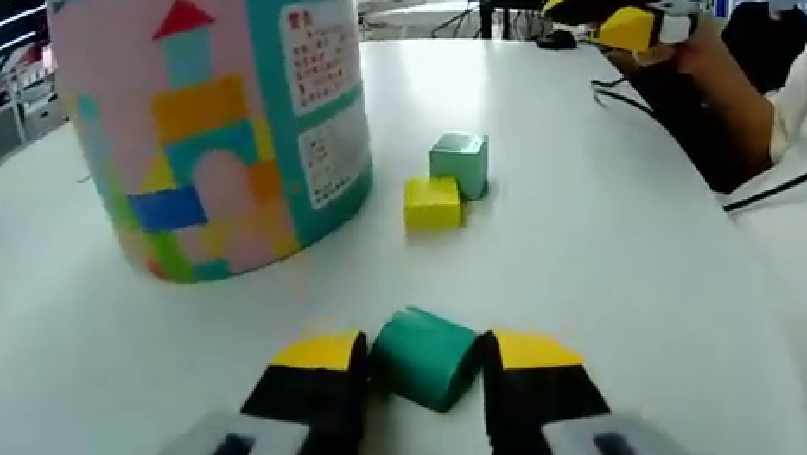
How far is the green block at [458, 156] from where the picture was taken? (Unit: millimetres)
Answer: 202 mm
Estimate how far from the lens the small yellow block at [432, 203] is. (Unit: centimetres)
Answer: 18.4 cm
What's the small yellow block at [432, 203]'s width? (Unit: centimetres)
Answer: 2.9 cm
